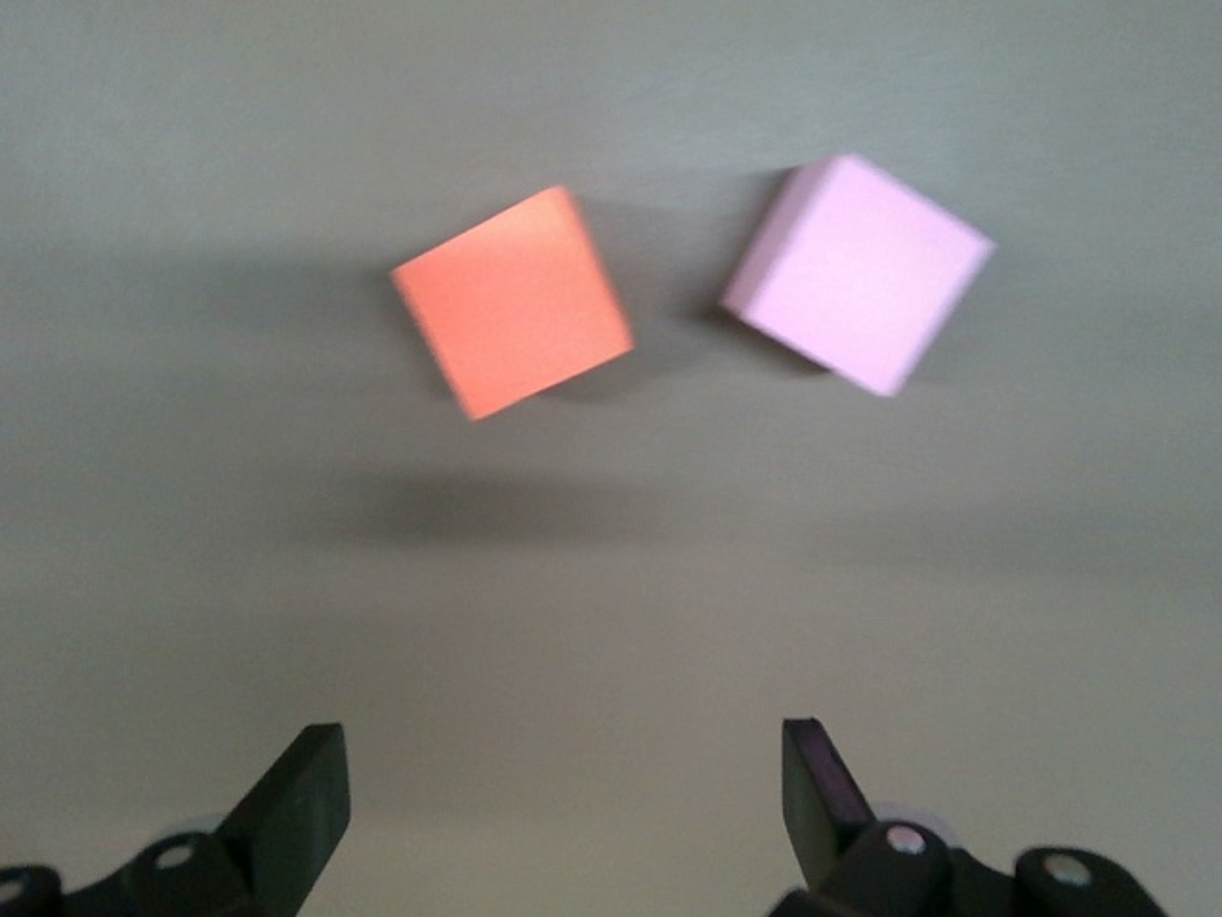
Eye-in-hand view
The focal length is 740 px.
Which way along the image's horizontal axis does the orange block at <510, 300> need to go to meet the purple block at <854, 272>? Reply with left or right.

right

Robot gripper fingers open to 200mm: is the orange block at <510, 300> narrow enough to fit between them? Answer yes or no.

yes

